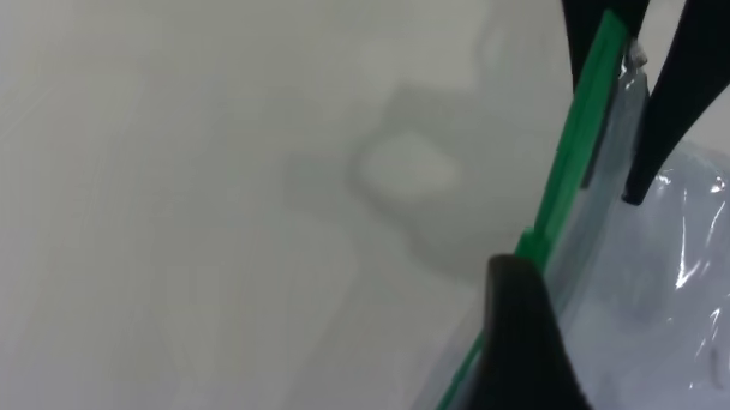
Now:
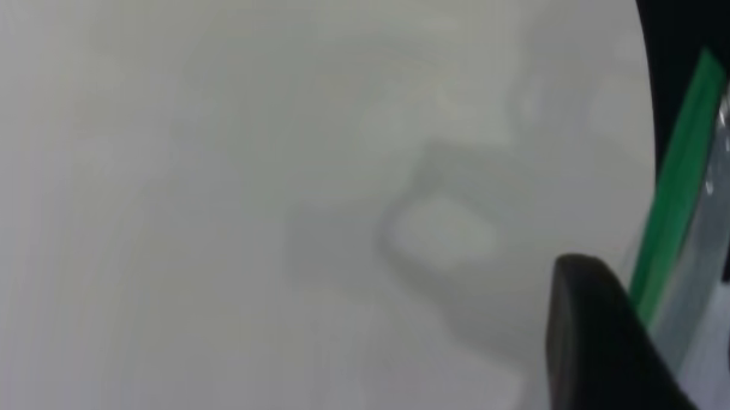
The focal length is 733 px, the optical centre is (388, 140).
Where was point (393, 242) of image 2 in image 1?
[372, 197]
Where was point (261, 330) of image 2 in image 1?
[250, 277]
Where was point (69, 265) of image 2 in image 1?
[70, 219]
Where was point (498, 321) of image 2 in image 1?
[468, 268]
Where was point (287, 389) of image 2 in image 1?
[275, 330]
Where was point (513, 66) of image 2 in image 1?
[485, 30]
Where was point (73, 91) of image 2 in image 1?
[67, 54]
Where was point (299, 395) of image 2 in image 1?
[286, 335]
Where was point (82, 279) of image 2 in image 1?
[83, 232]
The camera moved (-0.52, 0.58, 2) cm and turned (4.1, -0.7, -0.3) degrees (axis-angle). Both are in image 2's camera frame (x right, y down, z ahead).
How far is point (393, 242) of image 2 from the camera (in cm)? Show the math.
In image 1: (372, 197)
Lens distortion: small
With the camera's turn undone = (372, 197) rotated by (-4.1, 0.7, 0.3) degrees = (380, 250)
Disparity in x = 380 - 393 = -13 px
Pixels from centre = 380 - 388 = -8 px
Depth = (focal length * move right - pixels from centre * move ahead) / disparity = (733 * (-0.52) - (-8) * 2) / (-13) = (-381.16 - (-16)) / (-13) = -365.16 / (-13) = 28.1 cm
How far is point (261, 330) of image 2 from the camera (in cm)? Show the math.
In image 1: (250, 277)
Lens distortion: small
With the camera's turn undone = (250, 277) rotated by (-4.1, 0.7, 0.3) degrees = (256, 331)
Disparity in x = 256 - 261 = -5 px, too small to triangulate
Depth by eye ~ 28.1 cm
